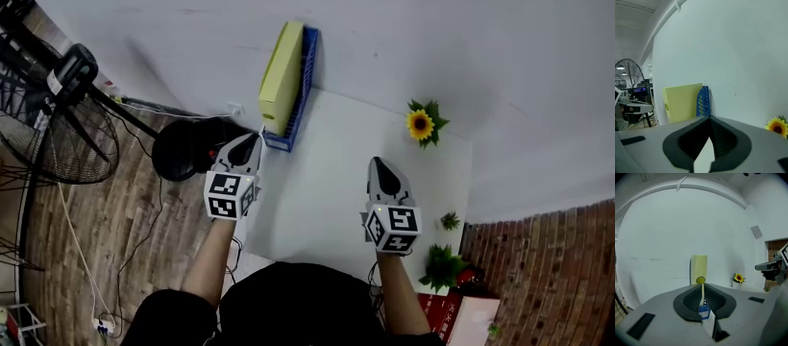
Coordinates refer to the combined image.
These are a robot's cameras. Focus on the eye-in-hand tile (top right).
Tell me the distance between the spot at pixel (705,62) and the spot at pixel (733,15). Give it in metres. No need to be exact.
approx. 0.35 m
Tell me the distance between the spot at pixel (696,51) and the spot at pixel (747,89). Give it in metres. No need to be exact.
approx. 0.43 m
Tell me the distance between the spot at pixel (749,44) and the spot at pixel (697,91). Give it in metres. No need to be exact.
approx. 0.37 m
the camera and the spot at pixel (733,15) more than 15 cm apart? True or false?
true
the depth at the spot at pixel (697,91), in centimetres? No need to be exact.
approx. 41 cm
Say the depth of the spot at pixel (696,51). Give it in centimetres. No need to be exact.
approx. 51 cm
